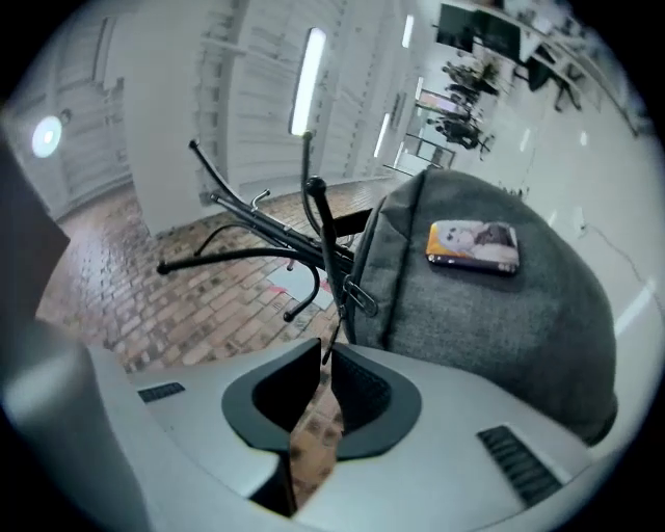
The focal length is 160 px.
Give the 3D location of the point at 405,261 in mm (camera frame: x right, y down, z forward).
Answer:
(57, -3, 113)

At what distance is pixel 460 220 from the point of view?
9.7 centimetres

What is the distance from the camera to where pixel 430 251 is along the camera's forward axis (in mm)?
101

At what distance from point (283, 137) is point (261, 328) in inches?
82.07

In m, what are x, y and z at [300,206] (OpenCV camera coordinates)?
(-0.284, -0.550, 1.402)

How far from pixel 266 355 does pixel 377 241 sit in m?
0.11

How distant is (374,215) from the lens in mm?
135

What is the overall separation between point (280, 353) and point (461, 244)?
0.14 metres

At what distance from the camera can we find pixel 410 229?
122mm

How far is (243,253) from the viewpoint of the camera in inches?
8.28

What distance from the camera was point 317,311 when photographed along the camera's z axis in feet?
2.09

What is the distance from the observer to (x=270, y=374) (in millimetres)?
61

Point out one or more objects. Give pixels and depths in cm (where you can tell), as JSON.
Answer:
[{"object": "long tube", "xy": [308, 80]}, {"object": "coat rack", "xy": [259, 223], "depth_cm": 28.3}]

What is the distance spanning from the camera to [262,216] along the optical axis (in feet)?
0.90

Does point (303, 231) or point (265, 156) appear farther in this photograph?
point (265, 156)

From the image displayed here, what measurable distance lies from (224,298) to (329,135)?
2765 millimetres

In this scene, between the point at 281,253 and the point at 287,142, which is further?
the point at 287,142
